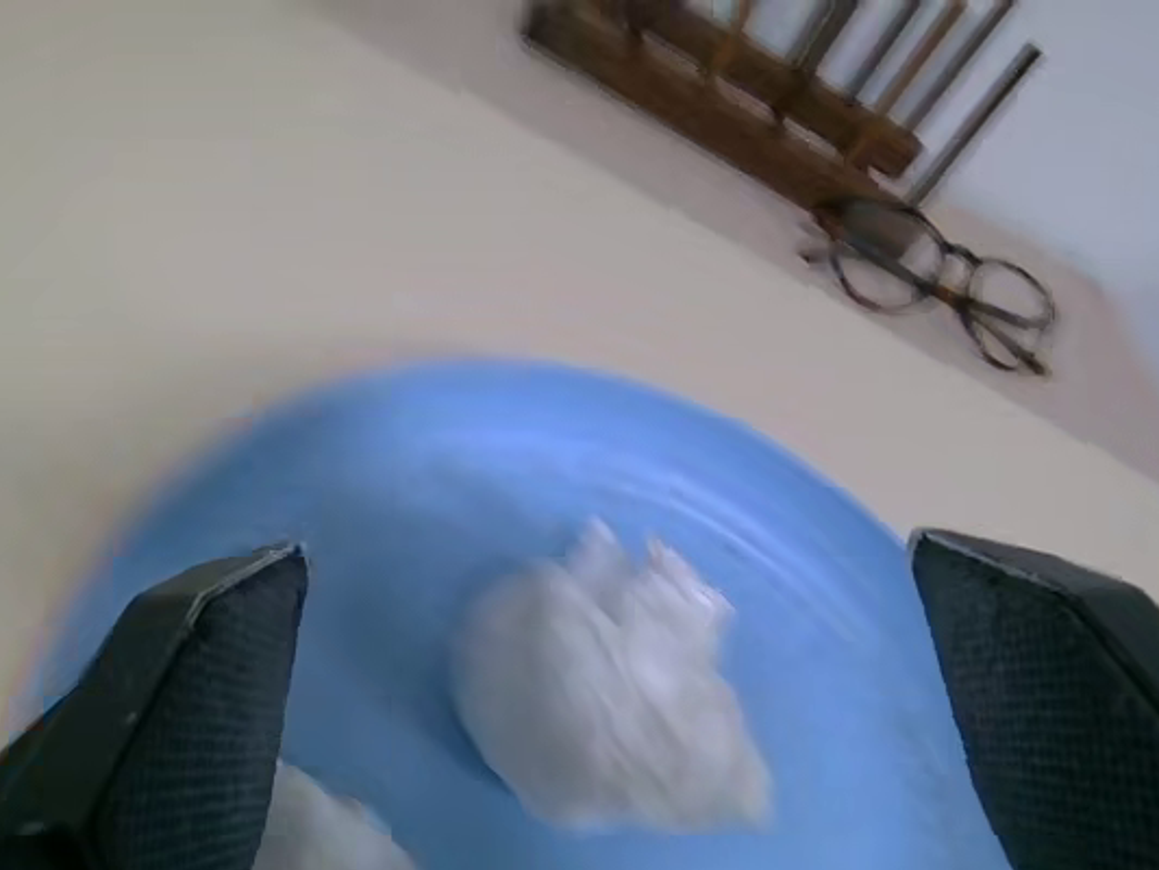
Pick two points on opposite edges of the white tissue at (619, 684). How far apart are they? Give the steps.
Actual size ≈ 4.7 cm
Endpoints: (464, 721), (714, 663)
Size in the image = sqrt((714 - 464)^2 + (721 - 663)^2) = 257 px
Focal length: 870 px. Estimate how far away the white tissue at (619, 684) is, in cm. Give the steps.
Distance from the camera = focal length * actual size / size in the image = 870 * 4.7 / 257 = 15.9 cm
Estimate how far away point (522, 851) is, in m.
0.147
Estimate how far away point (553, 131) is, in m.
0.357
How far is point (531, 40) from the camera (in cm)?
39.5
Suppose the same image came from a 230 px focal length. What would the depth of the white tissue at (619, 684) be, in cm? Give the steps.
Distance from the camera = focal length * actual size / size in the image = 230 * 4.7 / 257 = 4.2 cm
